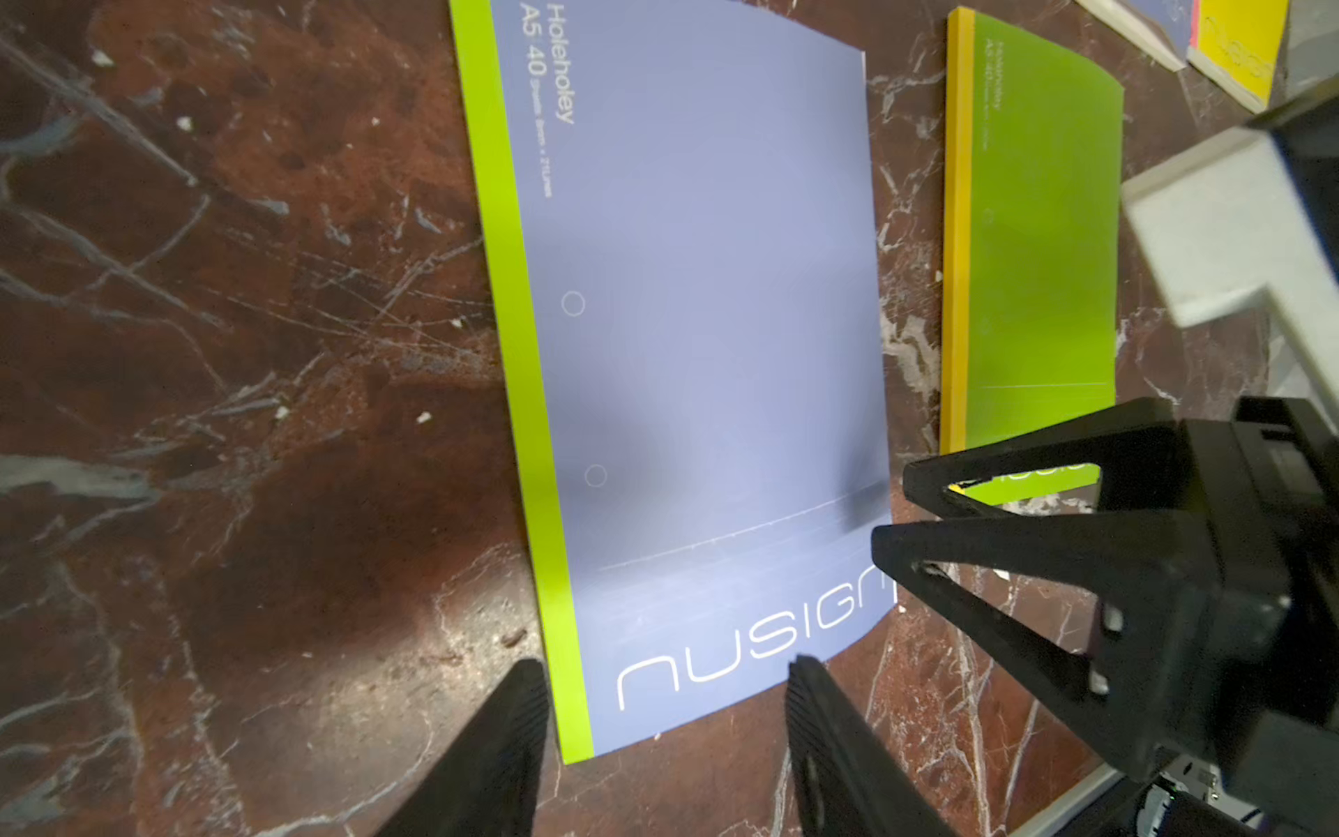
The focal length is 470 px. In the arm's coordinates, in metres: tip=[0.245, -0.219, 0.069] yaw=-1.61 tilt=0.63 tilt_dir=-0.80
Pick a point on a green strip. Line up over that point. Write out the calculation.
Green strip: pixel (509, 280)
Going straight down, the gripper lands at: (585, 586)
Gap right in the image ≈ -0.021 m
Gap up in the image ≈ 0.085 m
Image right, in the arm's axes = (cos(yaw), sin(yaw)) = (cos(-1.61), sin(-1.61)) = (-0.039, -0.999)
Image up, in the arm's axes = (-sin(yaw), cos(yaw)) = (0.999, -0.039)
Move = gap right × image right + gap up × image up = -0.021 × (-0.039, -0.999) + 0.085 × (0.999, -0.039) = (0.086, 0.018) m
Goal = tip + move = (0.245, -0.219) + (0.086, 0.018) = (0.331, -0.201) m
Distance to move = √(0.086² + 0.018²) = 0.088 m
Already lined up (within 0.02 m)? 0.088 ≥ 0.02, so no
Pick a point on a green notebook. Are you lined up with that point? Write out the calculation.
Green notebook: pixel (1034, 102)
Going straight down, the gripper lands at: (585, 586)
Gap right in the image ≈ 0.221 m
Gap up in the image ≈ 0.189 m
Image right, in the arm's axes = (cos(yaw), sin(yaw)) = (cos(-1.61), sin(-1.61)) = (-0.039, -0.999)
Image up, in the arm's axes = (-sin(yaw), cos(yaw)) = (0.999, -0.039)
Move = gap right × image right + gap up × image up = 0.221 × (-0.039, -0.999) + 0.189 × (0.999, -0.039) = (0.180, -0.228) m
Goal = tip + move = (0.245, -0.219) + (0.180, -0.228) = (0.425, -0.447) m
Distance to move = √(0.180² + (-0.228)²) = 0.290 m
Lined up (within 0.02 m)? 0.290 ≥ 0.02, so no
